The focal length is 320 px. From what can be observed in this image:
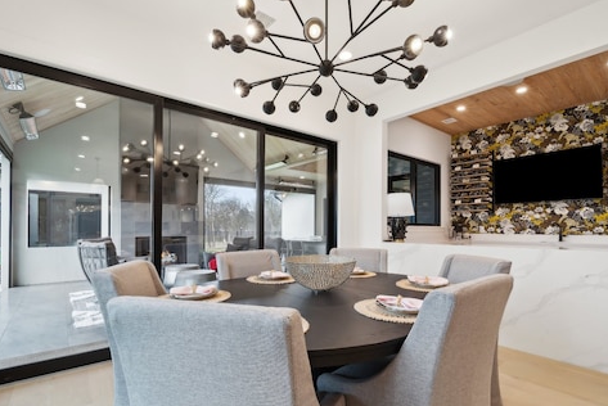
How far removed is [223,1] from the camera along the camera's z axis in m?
2.51

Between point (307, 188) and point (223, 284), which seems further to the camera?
point (307, 188)

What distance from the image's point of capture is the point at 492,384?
5.64ft

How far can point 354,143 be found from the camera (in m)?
4.35

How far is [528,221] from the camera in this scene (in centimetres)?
430

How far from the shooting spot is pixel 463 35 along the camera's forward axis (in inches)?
114

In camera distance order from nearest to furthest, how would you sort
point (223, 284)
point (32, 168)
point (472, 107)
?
point (223, 284)
point (32, 168)
point (472, 107)

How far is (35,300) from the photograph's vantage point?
244 cm

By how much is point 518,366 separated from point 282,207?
2.65 metres

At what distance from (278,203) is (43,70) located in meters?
2.33

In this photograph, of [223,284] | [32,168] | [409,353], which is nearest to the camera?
[409,353]

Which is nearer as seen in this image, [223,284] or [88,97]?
[223,284]

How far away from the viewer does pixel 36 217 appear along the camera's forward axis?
2.34m

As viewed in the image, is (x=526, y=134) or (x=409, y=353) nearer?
(x=409, y=353)

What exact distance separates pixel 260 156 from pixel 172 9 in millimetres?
1491

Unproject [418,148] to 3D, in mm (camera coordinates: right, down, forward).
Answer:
(1643, -773, 4681)

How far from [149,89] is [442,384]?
9.40ft

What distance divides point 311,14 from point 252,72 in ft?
3.31

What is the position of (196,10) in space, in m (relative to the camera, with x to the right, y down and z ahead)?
(-0.85, -1.51, 2.61)

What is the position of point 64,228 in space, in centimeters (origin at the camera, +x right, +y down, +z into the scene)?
(-183, 20, 245)

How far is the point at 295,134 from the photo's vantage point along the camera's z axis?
394 cm

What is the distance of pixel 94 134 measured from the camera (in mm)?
2643

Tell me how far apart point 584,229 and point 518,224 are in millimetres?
680
